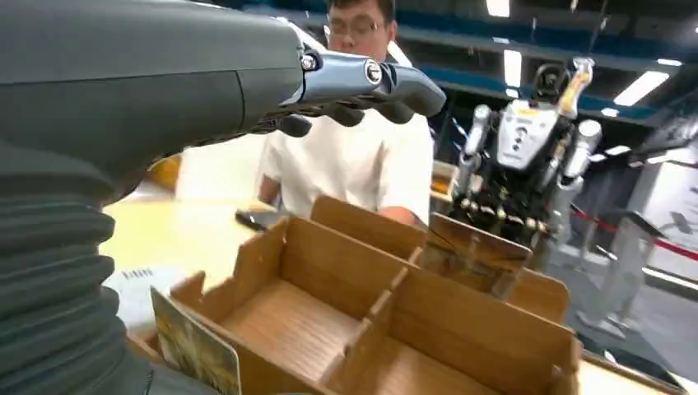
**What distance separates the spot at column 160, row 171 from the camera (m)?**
0.702 m.

